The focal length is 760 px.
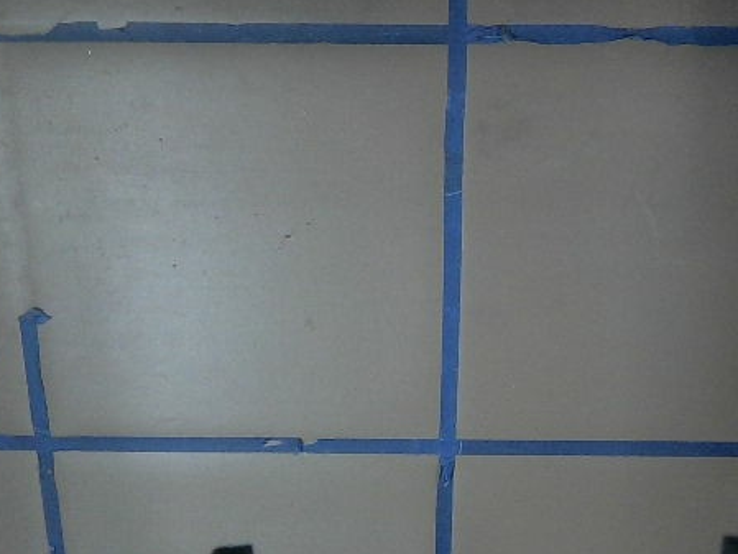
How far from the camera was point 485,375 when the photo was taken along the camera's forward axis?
1.480 ft

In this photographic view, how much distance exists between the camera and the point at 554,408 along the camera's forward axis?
17.84 inches

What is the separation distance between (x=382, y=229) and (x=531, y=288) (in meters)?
0.093

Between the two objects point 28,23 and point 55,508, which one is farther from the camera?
point 55,508

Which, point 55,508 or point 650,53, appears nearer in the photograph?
point 650,53

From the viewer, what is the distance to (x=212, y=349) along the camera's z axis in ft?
1.506

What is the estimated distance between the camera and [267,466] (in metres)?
0.476

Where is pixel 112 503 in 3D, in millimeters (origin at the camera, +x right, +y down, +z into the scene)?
(-160, 142, 490)

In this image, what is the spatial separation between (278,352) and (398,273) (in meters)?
0.086

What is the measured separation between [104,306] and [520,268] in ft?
0.798

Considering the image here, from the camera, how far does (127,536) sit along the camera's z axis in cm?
49.5

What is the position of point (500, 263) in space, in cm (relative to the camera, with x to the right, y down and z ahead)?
(7.6, -0.8, 43.3)

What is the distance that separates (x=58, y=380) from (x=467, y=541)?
0.887 ft

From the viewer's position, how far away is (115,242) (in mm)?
447

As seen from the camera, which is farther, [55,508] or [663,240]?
[55,508]

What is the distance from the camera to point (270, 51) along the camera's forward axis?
414 mm

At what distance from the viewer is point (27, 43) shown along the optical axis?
16.63 inches

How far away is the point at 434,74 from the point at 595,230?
12.6 centimetres

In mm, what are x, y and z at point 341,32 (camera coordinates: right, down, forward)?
(-15, -131, 409)

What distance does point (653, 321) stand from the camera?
0.435m

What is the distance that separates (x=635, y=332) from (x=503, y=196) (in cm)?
11.4
